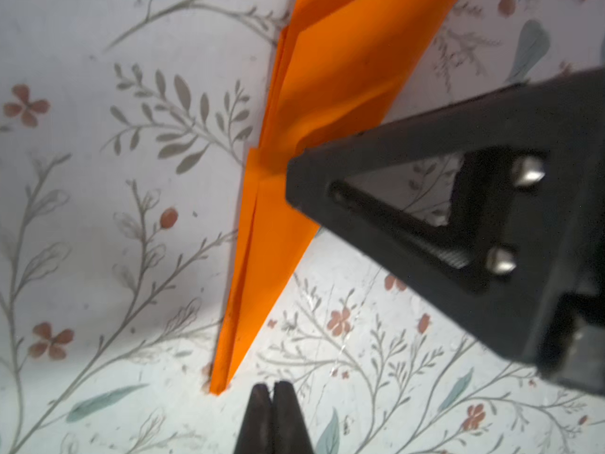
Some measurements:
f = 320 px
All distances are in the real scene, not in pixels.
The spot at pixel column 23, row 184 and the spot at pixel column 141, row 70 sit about 53 millimetres from each other.
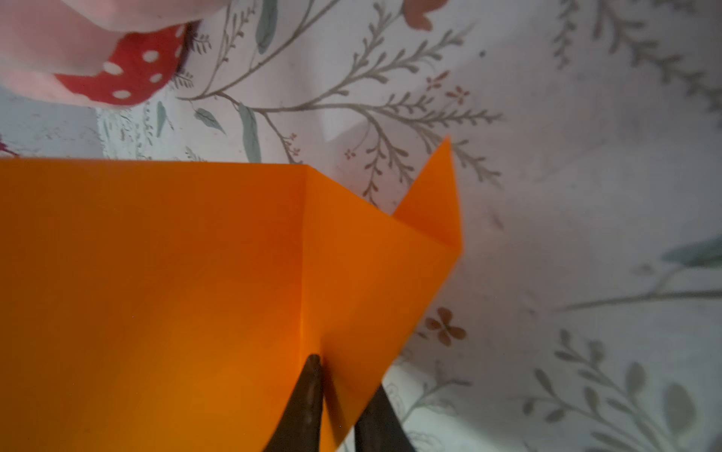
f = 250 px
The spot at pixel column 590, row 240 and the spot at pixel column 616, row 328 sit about 21 millimetres from each other.
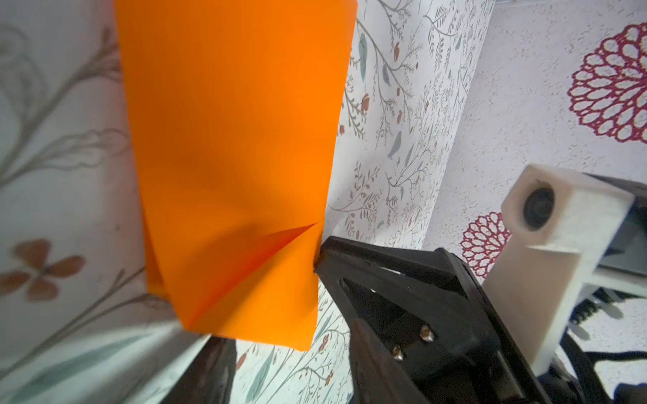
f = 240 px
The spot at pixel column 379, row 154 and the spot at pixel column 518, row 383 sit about 148 millimetres from each other.
